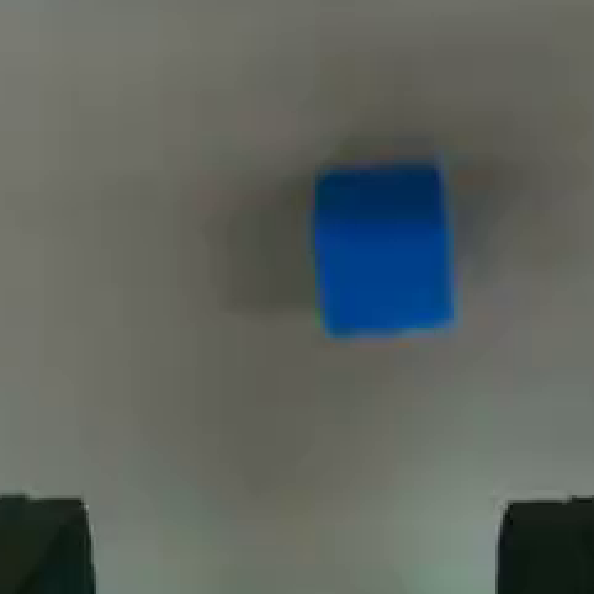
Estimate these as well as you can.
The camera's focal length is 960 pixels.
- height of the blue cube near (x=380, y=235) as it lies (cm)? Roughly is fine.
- about 5 centimetres
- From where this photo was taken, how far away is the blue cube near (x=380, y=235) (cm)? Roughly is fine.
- about 34 centimetres
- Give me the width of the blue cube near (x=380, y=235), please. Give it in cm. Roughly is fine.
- about 5 centimetres
